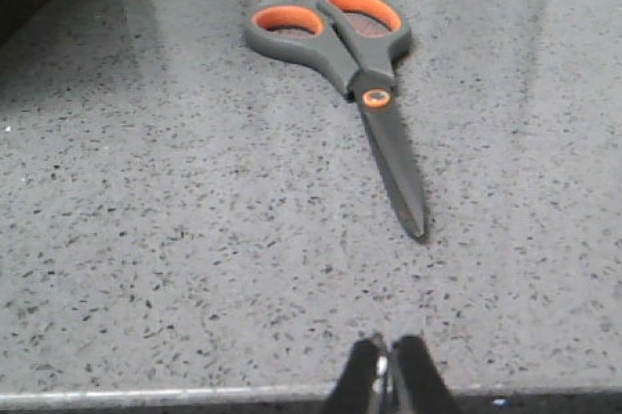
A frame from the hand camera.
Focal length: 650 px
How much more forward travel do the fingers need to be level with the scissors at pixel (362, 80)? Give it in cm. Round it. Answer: Something like 18 cm.
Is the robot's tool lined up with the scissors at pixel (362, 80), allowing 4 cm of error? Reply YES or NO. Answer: YES.
